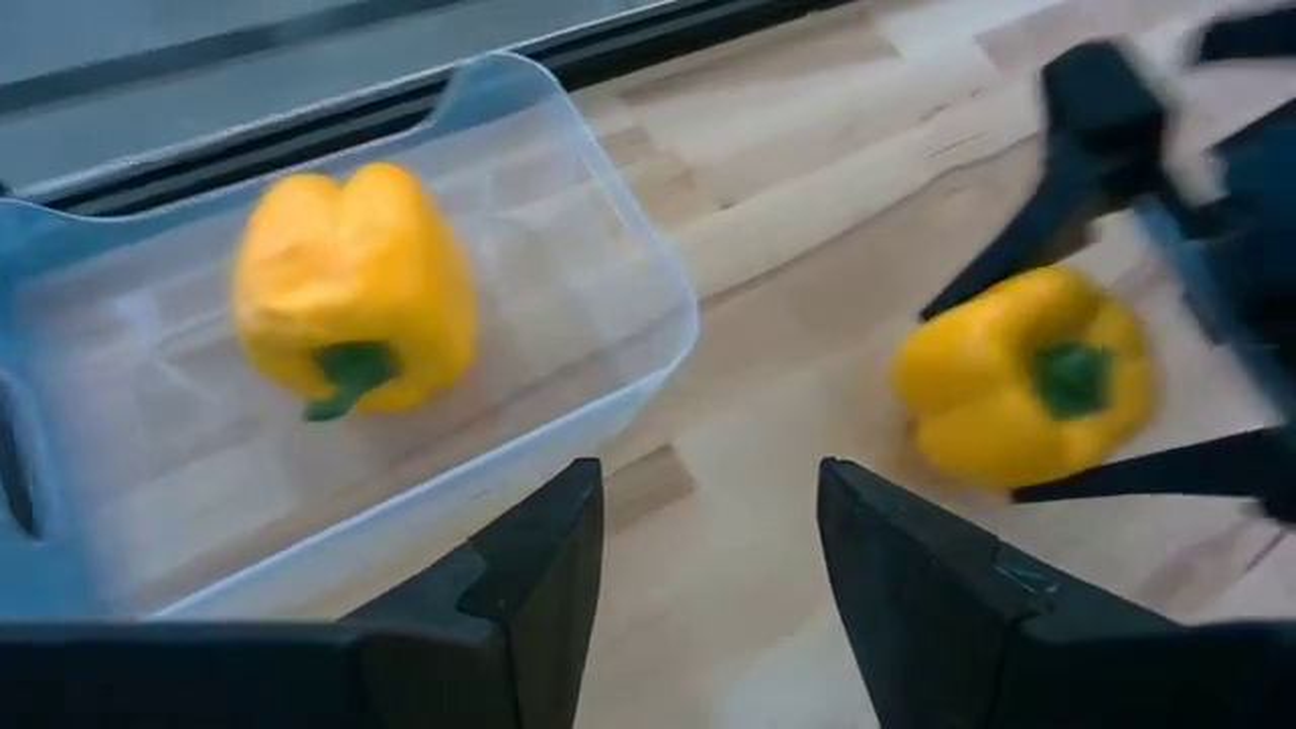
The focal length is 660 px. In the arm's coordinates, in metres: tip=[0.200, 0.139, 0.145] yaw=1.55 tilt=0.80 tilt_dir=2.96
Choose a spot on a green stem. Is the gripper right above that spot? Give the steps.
Green stem: pixel (357, 363)
Spot straight below the gripper: (619, 593)
Offset right in the picture ≈ -0.091 m
Offset up in the picture ≈ 0.062 m
Picture right, in the arm's axes = (cos(yaw), sin(yaw)) = (cos(1.55), sin(1.55)) = (0.021, 1.000)
Picture up, in the arm's axes = (-sin(yaw), cos(yaw)) = (-1.000, 0.021)
Move = offset right * picture right + offset up * picture up = -0.091 * (0.021, 1.000) + 0.062 * (-1.000, 0.021) = (-0.064, -0.090) m
Target = tip + move = (0.200, 0.139) + (-0.064, -0.090) = (0.136, 0.049) m
Length of the move = sqrt((-0.064)^2 + (-0.090)^2) = 0.110 m
Lined up (within 0.02 m)? 0.110 >= 0.02, so no
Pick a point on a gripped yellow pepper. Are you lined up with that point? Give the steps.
Gripped yellow pepper: pixel (1023, 373)
Spot straight below the gripper: (619, 593)
Offset right in the picture ≈ 0.128 m
Offset up in the picture ≈ 0.064 m
Picture right, in the arm's axes = (cos(yaw), sin(yaw)) = (cos(1.55), sin(1.55)) = (0.021, 1.000)
Picture up, in the arm's axes = (-sin(yaw), cos(yaw)) = (-1.000, 0.021)
Move = offset right * picture right + offset up * picture up = 0.128 * (0.021, 1.000) + 0.064 * (-1.000, 0.021) = (-0.061, 0.129) m
Target = tip + move = (0.200, 0.139) + (-0.061, 0.129) = (0.139, 0.268) m
Length of the move = sqrt((-0.061)^2 + 0.129^2) = 0.143 m
Lined up (within 0.02 m)? 0.143 >= 0.02, so no
